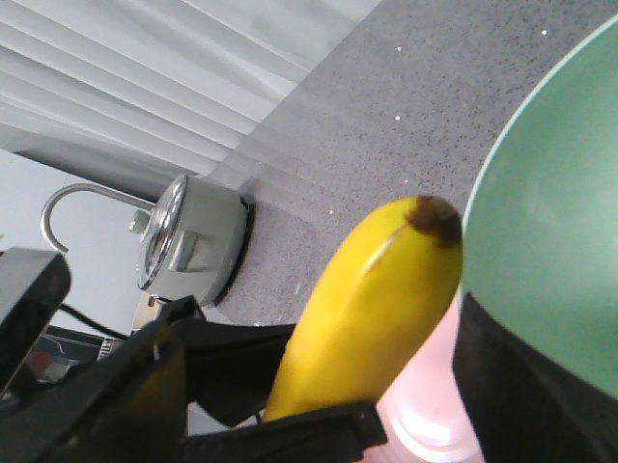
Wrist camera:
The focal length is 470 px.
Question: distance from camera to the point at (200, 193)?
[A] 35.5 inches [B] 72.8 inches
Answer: [A] 35.5 inches

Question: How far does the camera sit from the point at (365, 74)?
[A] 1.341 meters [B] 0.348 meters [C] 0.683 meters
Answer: [C] 0.683 meters

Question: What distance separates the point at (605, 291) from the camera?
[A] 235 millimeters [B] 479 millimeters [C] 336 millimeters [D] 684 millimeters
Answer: [A] 235 millimeters

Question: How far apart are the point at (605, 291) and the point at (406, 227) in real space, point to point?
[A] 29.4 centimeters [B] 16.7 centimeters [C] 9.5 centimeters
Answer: [B] 16.7 centimeters

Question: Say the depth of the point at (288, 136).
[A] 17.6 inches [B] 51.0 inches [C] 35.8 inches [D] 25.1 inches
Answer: [C] 35.8 inches

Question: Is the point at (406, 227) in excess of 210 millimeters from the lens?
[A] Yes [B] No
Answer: [B] No

